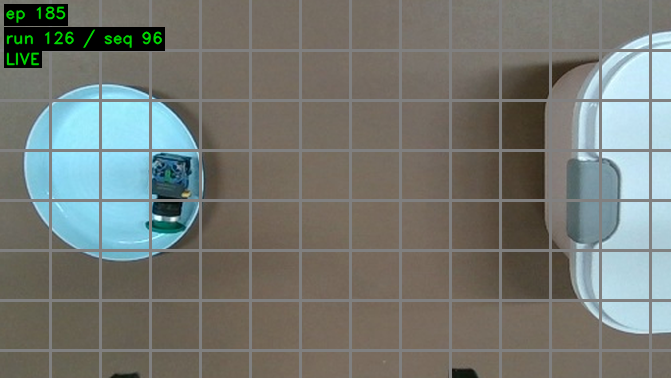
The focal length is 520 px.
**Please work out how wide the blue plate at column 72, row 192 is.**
Something like 0.185 m.

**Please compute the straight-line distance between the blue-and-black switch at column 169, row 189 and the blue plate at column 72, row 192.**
Estimated: 0.116 m.

